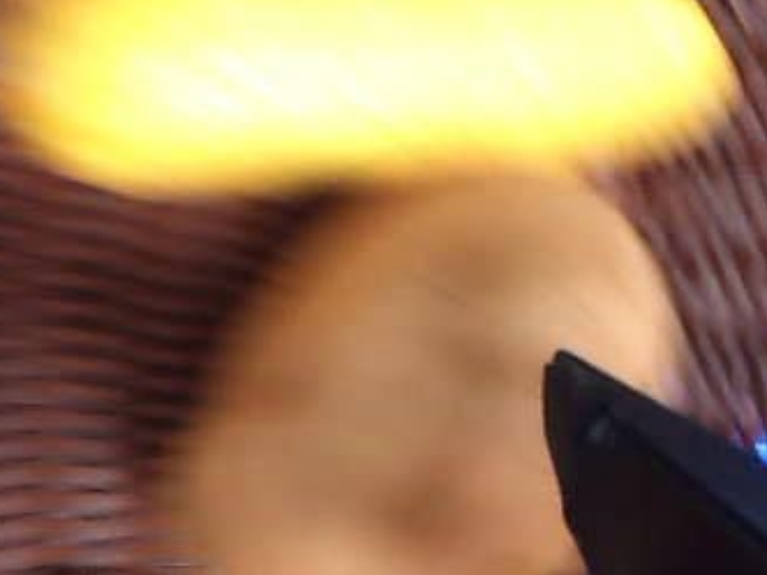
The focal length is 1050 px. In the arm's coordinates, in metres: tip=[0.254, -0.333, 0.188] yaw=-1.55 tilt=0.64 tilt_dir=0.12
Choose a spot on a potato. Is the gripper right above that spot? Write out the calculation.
Potato: at (419, 421)
Going straight down, the gripper lands at: (281, 410)
Offset right in the image ~ 0.022 m
Offset up in the image ~ -0.002 m
Image right, in the arm's axes = (cos(yaw), sin(yaw)) = (cos(-1.55), sin(-1.55)) = (0.021, -1.000)
Image up, in the arm's axes = (-sin(yaw), cos(yaw)) = (1.000, 0.021)
Move = offset right * image right + offset up * image up = 0.022 * (0.021, -1.000) + (-0.002) * (1.000, 0.021) = (-0.002, -0.022) m
Goal = tip + move = (0.254, -0.333) + (-0.002, -0.022) = (0.252, -0.355) m
Distance to move = sqrt((-0.002)**2 + (-0.022)**2) = 0.022 m
Lined up (within 0.02 m)? 0.022 >= 0.02, so no
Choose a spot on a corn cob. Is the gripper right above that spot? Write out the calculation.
Corn cob: at (347, 61)
Going straight down, the gripper lands at: (281, 410)
Offset right in the image ~ 0.013 m
Offset up in the image ~ 0.054 m
Image right, in the arm's axes = (cos(yaw), sin(yaw)) = (cos(-1.55), sin(-1.55)) = (0.021, -1.000)
Image up, in the arm's axes = (-sin(yaw), cos(yaw)) = (1.000, 0.021)
Move = offset right * image right + offset up * image up = 0.013 * (0.021, -1.000) + 0.054 * (1.000, 0.021) = (0.054, -0.012) m
Goal = tip + move = (0.254, -0.333) + (0.054, -0.012) = (0.308, -0.345) m
Distance to move = sqrt(0.054**2 + (-0.012)**2) = 0.055 m
Lined up (within 0.02 m)? 0.055 >= 0.02, so no
